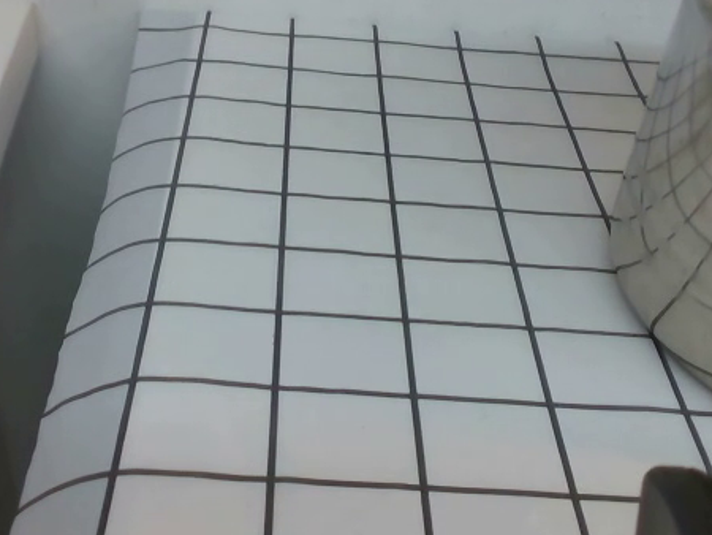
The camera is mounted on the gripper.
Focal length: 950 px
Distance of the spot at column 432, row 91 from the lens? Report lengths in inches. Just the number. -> 20.9
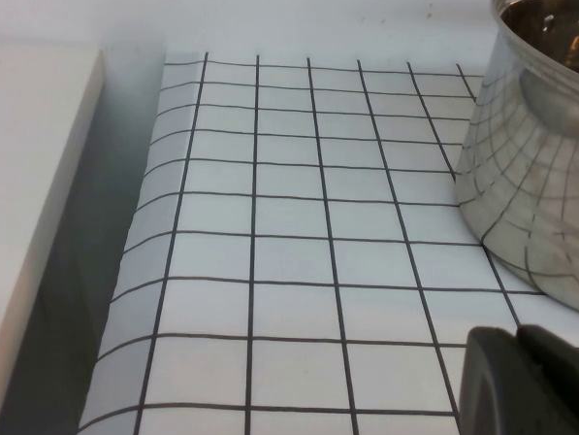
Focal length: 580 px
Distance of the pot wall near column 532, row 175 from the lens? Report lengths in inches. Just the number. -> 12.7
